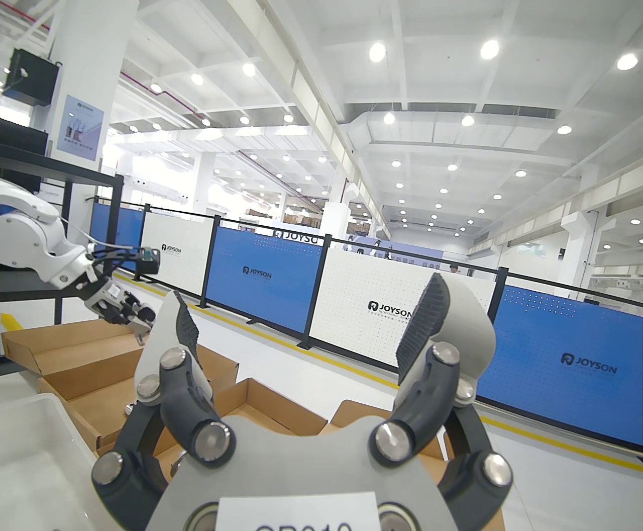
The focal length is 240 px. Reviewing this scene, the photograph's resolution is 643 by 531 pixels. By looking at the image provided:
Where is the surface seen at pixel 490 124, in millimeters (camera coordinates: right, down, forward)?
(2786, -2201, 3417)

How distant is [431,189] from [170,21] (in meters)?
5.69

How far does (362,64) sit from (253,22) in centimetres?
148.9

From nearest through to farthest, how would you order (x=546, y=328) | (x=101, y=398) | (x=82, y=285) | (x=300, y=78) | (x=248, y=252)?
(x=82, y=285) → (x=101, y=398) → (x=546, y=328) → (x=248, y=252) → (x=300, y=78)

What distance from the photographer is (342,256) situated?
202.4 cm

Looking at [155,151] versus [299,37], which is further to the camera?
[155,151]

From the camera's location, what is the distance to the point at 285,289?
7.374 ft

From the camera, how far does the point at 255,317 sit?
2355 millimetres

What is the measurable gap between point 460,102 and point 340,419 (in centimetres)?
424.7

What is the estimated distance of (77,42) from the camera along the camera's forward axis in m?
2.14

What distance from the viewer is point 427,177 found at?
524.1 cm

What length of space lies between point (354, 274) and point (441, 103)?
3.45 meters

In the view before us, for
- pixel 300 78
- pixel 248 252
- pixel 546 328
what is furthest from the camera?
pixel 300 78

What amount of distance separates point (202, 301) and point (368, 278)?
1746 mm

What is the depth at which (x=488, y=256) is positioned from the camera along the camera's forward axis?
21.103ft

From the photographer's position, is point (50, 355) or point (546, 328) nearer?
point (50, 355)

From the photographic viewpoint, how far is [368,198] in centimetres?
591.6

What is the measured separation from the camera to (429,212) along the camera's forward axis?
255.37 inches

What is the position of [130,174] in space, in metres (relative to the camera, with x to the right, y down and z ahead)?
(-4.183, -2.197, 5.509)

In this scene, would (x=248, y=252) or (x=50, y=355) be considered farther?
(x=248, y=252)

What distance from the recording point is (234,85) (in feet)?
11.80

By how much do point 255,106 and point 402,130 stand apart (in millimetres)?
2517

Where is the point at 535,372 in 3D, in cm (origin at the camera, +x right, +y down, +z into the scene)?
(147.6, 67.4, 146.6)
